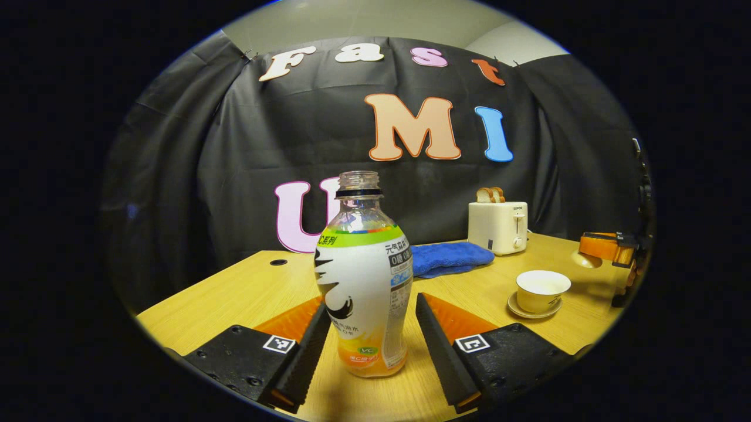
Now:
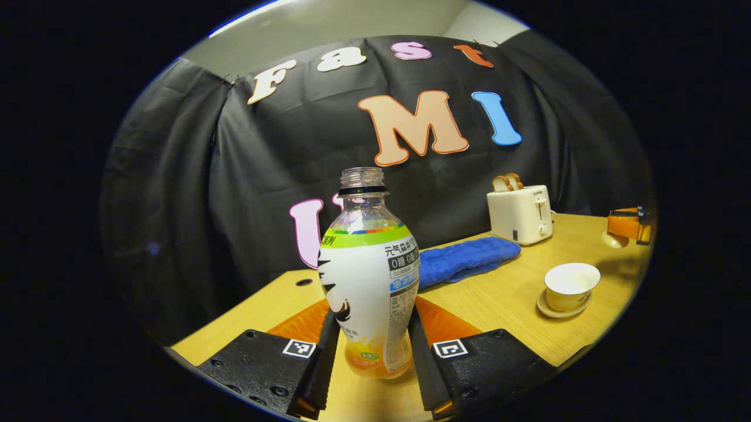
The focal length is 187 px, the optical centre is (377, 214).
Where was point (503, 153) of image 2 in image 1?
[491, 168]
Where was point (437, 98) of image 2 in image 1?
[441, 106]
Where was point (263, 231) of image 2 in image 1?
[245, 207]
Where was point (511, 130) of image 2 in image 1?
[504, 148]
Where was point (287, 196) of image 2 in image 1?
[276, 175]
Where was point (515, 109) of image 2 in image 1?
[513, 129]
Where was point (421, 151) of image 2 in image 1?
[415, 152]
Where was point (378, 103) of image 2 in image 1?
[383, 100]
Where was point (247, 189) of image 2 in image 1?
[238, 162]
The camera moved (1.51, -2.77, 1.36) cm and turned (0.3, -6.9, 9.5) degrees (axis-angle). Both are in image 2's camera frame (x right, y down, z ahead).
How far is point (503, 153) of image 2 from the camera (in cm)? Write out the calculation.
Same point in image 1: (491, 168)
Lens distortion: too large to triangulate
Estimated depth ≈ 63.3 cm
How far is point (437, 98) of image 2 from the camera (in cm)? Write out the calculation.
Same point in image 1: (441, 106)
Lens distortion: too large to triangulate
Estimated depth ≈ 60.8 cm
